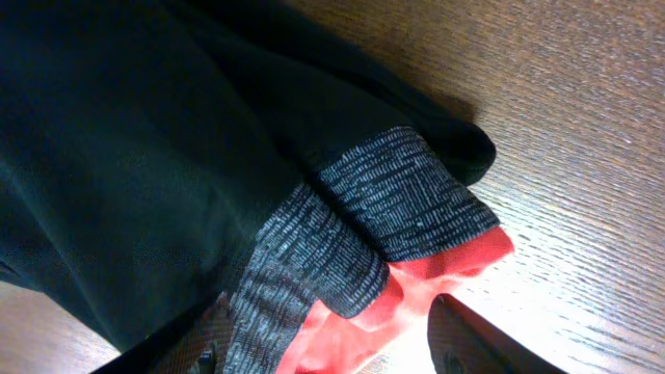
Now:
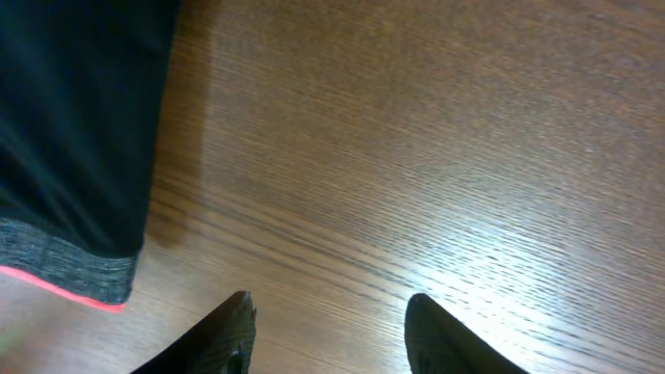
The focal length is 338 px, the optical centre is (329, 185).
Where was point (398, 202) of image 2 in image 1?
hidden
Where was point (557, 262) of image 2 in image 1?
[608, 244]
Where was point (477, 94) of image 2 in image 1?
[521, 20]
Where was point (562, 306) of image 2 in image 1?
[608, 302]
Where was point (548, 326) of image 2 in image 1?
[589, 326]
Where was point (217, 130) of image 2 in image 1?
hidden
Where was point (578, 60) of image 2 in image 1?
out of view
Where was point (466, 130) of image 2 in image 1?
[503, 69]
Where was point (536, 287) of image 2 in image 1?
[577, 276]
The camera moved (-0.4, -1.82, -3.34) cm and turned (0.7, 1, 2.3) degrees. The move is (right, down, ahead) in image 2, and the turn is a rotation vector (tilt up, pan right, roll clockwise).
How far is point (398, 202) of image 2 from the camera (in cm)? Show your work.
Match in image 1: hidden, so can't triangulate
Depth ≈ 18.1 cm
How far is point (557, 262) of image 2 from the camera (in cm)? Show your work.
Match in image 1: (608, 244)
Lens distortion: small
Corrected for the turn = (608, 244) rotated by (-0.7, -1, -2.3) degrees = (601, 236)
Shift in x = 601 − 557 = 44 px
Pixels from centre = 601 − 329 = 272 px
Depth = (focal length × move right − pixels from centre × move ahead) ÷ shift = (338 × (-0.4) − 272 × (-3.34)) ÷ 44 = (-135.2 − (-908.48)) ÷ 44 = 773.28 ÷ 44 = 17.6 cm
